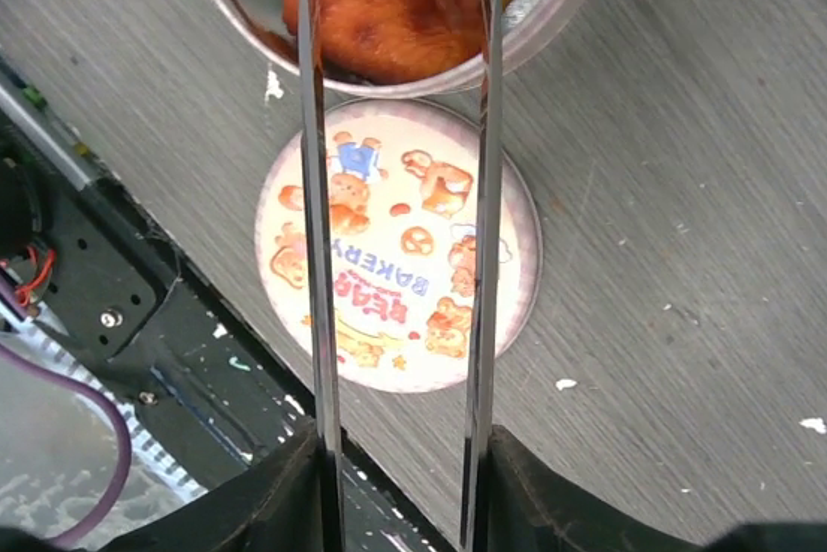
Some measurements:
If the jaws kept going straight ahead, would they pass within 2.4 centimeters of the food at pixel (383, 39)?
no
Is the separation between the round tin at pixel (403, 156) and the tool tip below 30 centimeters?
yes
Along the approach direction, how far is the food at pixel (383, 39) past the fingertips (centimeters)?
13.7 centimeters
